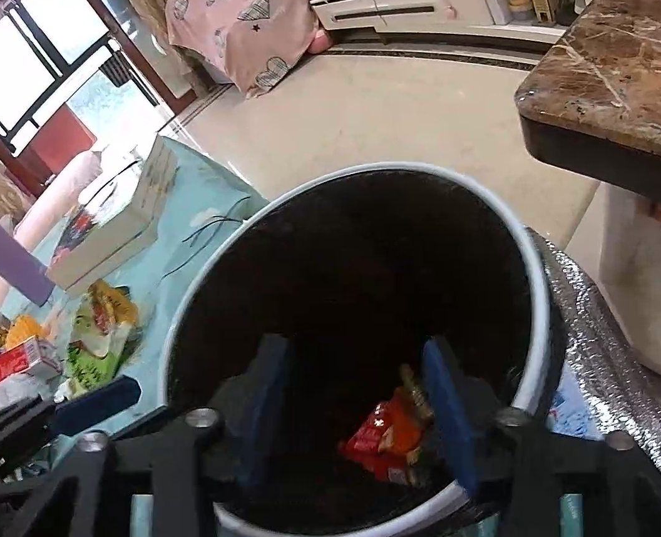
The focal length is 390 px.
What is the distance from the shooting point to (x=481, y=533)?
0.26m

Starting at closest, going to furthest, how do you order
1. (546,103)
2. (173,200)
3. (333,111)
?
(546,103), (173,200), (333,111)

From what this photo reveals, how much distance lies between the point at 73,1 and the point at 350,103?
3.28 metres

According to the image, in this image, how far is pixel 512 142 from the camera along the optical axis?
33.61 inches

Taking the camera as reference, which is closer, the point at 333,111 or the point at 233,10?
the point at 333,111

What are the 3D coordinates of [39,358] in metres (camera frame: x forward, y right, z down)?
(0.298, -0.292, 0.094)

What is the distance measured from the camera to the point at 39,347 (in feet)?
1.01

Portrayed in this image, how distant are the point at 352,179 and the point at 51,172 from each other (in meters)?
4.04

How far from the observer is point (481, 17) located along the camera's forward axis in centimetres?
103.4

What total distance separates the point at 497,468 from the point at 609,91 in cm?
29.8

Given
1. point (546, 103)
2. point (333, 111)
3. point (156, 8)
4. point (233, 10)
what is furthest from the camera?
point (156, 8)

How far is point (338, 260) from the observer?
0.809ft

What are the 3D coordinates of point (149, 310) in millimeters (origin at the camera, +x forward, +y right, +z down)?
(285, -144, 35)

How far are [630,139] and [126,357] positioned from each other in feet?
1.34

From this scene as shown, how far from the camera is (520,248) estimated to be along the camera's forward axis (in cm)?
13.5

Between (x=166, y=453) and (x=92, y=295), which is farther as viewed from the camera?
(x=92, y=295)

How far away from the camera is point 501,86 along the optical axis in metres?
1.00

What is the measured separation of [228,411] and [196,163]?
0.44 m

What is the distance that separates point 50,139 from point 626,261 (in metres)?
4.21

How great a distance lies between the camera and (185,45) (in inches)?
82.68

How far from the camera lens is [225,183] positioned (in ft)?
1.30

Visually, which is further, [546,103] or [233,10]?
[233,10]

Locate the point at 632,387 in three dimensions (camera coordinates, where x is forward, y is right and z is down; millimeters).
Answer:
(296, 308, 129)
